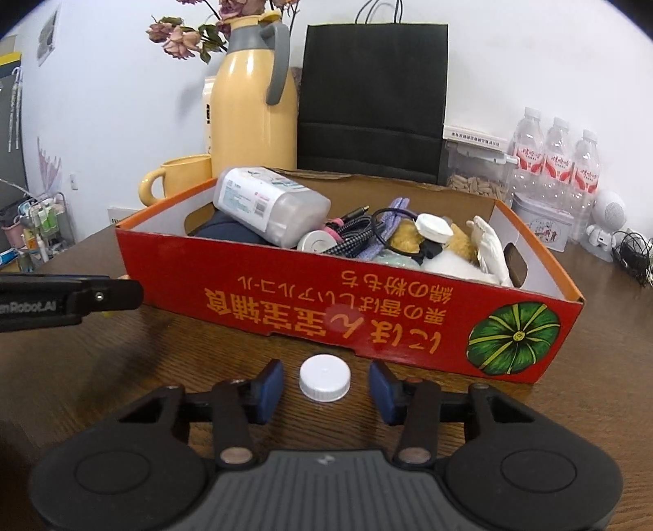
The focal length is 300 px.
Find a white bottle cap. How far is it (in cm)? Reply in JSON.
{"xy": [325, 376], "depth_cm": 16.6}
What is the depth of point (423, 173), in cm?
44.6
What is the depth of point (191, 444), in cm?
13.0
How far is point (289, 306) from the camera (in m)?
0.18
